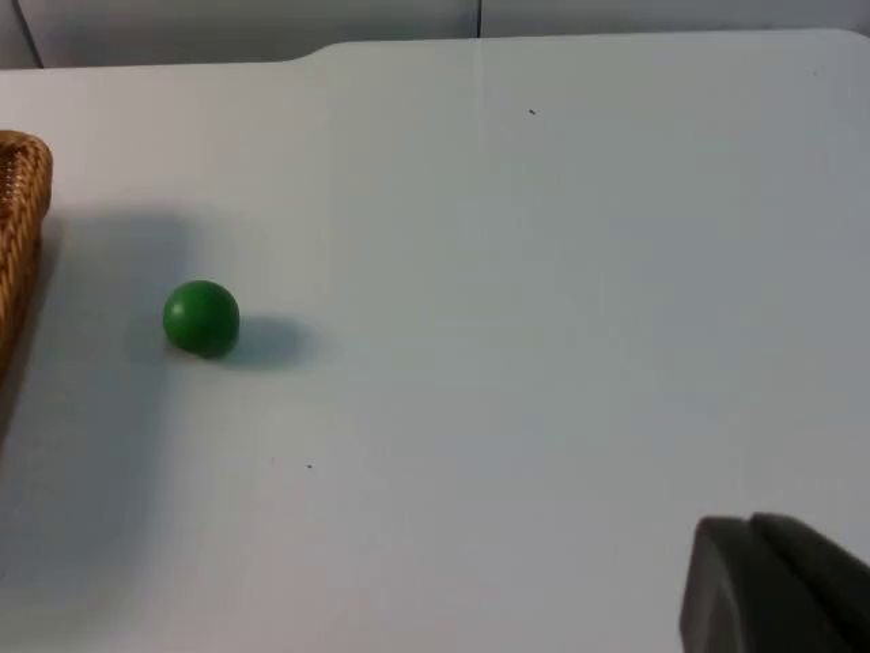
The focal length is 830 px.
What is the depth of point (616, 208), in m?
0.59
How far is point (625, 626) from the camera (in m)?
0.38
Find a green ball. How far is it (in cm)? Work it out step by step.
Position in the image: (201, 320)
Endpoints: (201, 280), (201, 358)
Size in pixels = 358 - 280 = 78 px
Real size ~ 4.4 cm
Distance = focal length * real size / size in pixels = 830 * 4.4 / 78 = 46.8 cm
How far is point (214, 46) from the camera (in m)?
0.77
